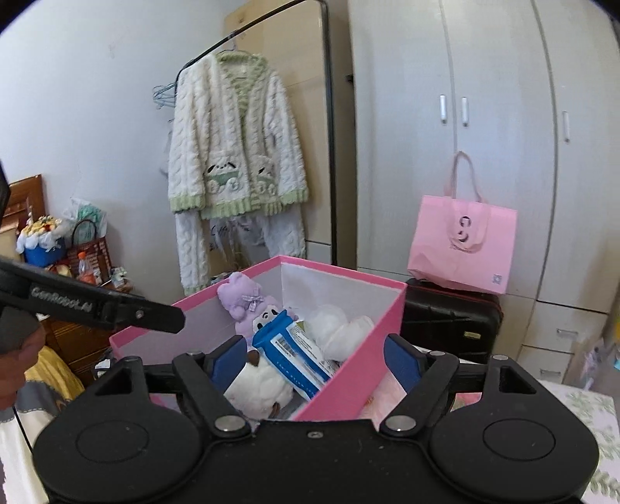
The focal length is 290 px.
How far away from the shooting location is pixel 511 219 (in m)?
0.684

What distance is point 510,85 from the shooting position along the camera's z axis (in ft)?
1.952

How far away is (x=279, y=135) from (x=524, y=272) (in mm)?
1029

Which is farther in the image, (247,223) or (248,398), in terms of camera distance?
(247,223)

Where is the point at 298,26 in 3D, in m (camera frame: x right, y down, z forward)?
(-0.069, -1.120, 0.951)

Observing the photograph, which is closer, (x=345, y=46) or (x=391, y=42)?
(x=391, y=42)

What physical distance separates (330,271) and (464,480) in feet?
1.217

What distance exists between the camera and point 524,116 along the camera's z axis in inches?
24.20

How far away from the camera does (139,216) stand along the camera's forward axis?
128.4 centimetres

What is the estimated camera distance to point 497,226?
2.327 feet

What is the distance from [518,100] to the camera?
604 millimetres

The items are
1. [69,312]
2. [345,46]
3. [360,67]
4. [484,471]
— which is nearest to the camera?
[484,471]

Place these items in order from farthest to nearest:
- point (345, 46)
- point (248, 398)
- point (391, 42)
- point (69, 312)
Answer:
1. point (345, 46)
2. point (391, 42)
3. point (248, 398)
4. point (69, 312)

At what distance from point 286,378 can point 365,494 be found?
0.252 metres

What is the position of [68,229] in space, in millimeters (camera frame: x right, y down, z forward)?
(-1048, -189, 885)

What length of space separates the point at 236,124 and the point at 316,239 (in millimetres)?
624

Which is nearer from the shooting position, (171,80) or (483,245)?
(483,245)

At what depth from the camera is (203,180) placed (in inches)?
35.23

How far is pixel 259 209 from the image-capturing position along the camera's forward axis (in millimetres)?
1057

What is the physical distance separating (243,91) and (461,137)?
0.786m

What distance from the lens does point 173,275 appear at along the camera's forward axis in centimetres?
151.6

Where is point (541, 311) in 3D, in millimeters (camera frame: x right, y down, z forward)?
(796, 130, 778)

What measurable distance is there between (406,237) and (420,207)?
117 mm
